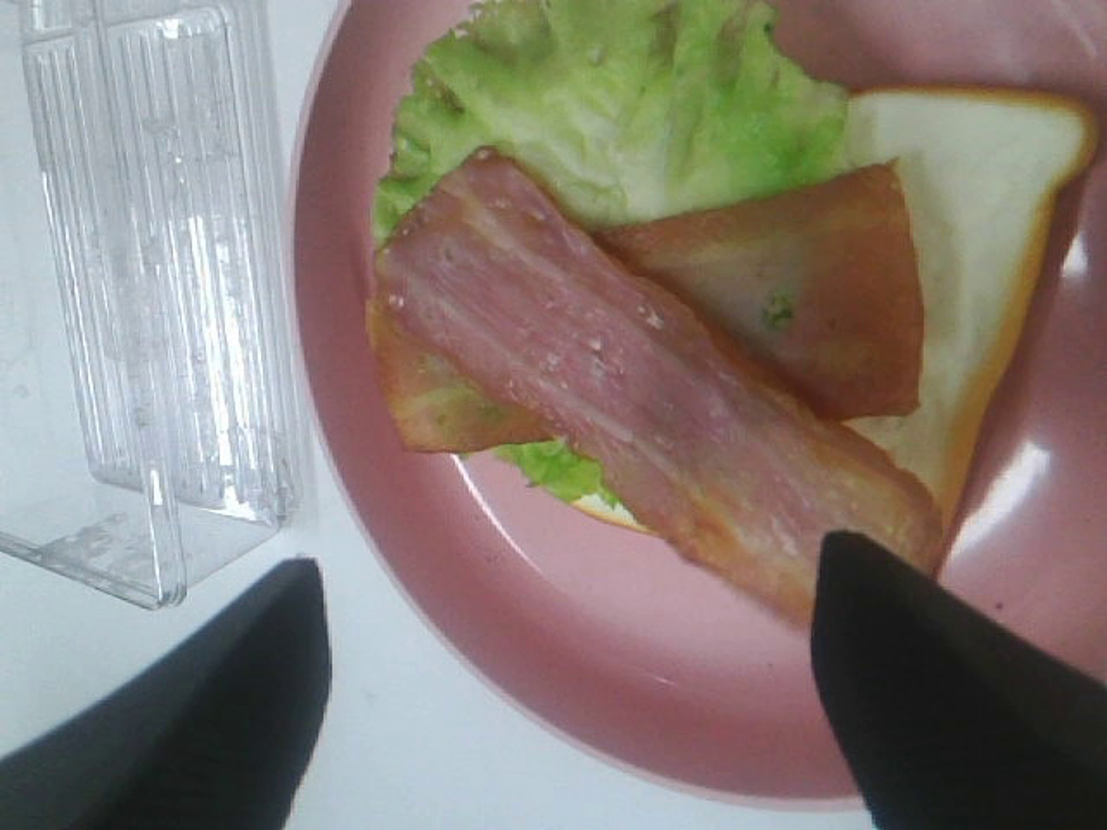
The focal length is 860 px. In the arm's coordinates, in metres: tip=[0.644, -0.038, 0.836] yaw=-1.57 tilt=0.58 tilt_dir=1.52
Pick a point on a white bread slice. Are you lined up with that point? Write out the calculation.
White bread slice: pixel (969, 192)
Going straight down, the gripper lands at: (720, 458)
Gap right in the picture ≈ 0.034 m
Gap up in the picture ≈ 0.052 m
Picture right, in the arm's axes = (cos(yaw), sin(yaw)) = (cos(-1.57), sin(-1.57)) = (0.001, -1.000)
Picture up, in the arm's axes = (-sin(yaw), cos(yaw)) = (1.000, 0.001)
Move = gap right × picture right + gap up × picture up = 0.034 × (0.001, -1.000) + 0.052 × (1.000, 0.001) = (0.052, -0.034) m
Target = tip + move = (0.644, -0.038) + (0.052, -0.034) = (0.696, -0.072) m
Distance to move = √(0.052² + (-0.034)²) = 0.062 m
Lined up (within 0.02 m)? 0.062 ≥ 0.02, so no
